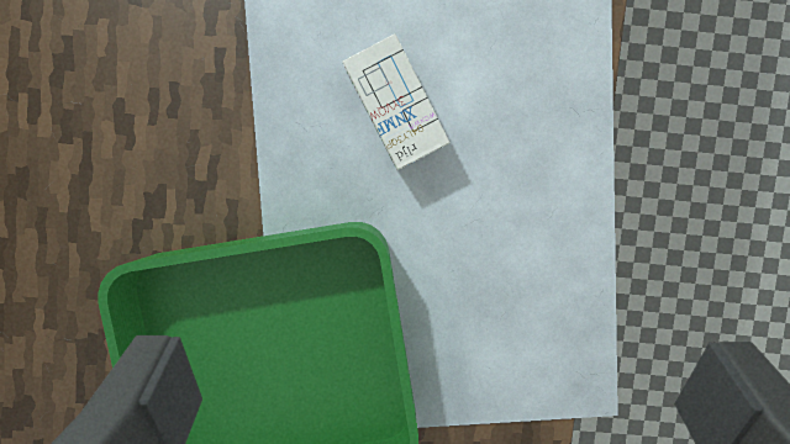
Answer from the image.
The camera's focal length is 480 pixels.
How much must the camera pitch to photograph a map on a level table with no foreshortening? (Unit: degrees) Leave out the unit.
5
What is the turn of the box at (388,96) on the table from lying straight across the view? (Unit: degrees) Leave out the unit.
63
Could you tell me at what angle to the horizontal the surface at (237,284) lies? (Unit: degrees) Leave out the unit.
0
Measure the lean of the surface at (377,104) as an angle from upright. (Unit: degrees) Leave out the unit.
90
